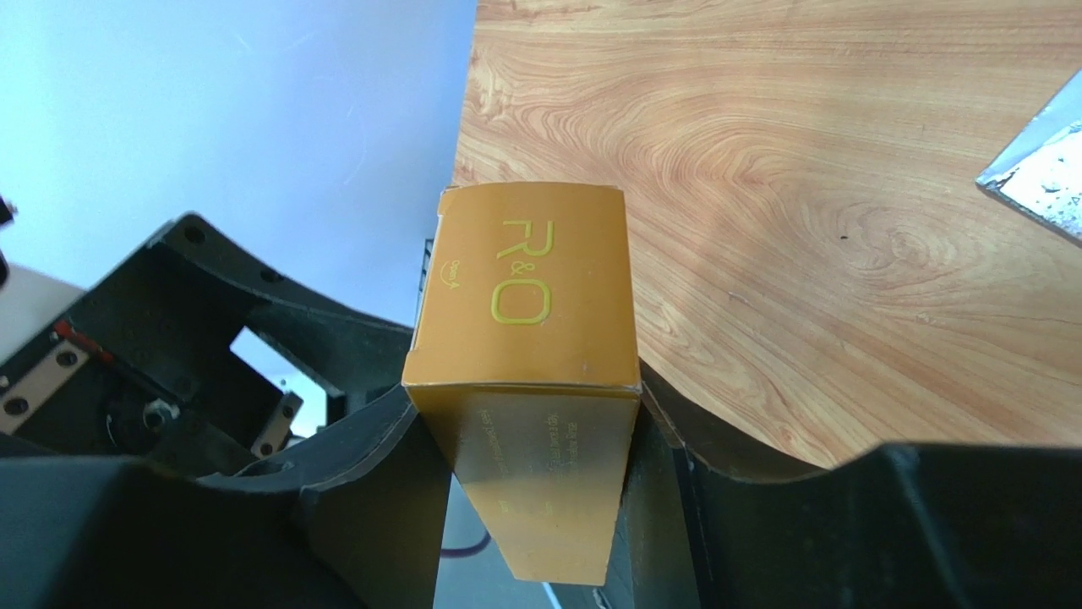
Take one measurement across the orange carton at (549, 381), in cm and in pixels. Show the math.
True span ≈ 4.0 cm
Endpoints: (405, 368), (639, 390)
Span in pixels = sqrt((639 - 405)^2 + (390 - 368)^2) = 235 px
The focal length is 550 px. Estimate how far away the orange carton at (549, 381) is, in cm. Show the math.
Depth = focal length * true span / span in pixels = 550 * 4.0 / 235 = 9.4 cm
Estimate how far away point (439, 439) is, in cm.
11.3
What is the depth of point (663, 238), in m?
0.314
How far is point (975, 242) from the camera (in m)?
0.175
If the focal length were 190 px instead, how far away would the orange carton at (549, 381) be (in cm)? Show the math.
Depth = focal length * true span / span in pixels = 190 * 4.0 / 235 = 3.2 cm
